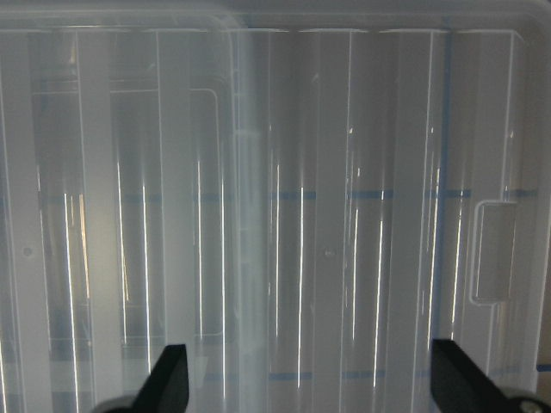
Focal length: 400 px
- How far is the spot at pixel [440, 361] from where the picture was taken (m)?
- approx. 0.137 meters
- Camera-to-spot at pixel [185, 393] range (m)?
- approx. 0.144 meters
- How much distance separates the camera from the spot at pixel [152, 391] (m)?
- approx. 0.114 meters
